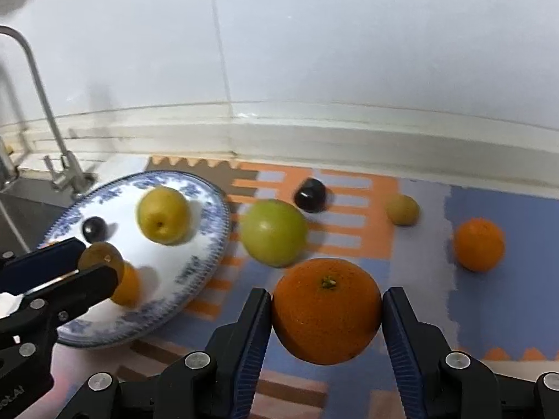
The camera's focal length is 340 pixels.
Prompt: What's the actual width across the green apple?
Response: Approximately 5.1cm

Prompt: Now determine: the mat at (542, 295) or the big orange, which is farther from the camera?
Response: The mat

Prompt: Can you estimate how far the big orange at (326, 310) is from the green apple at (275, 233)?
Response: Approximately 12.9cm

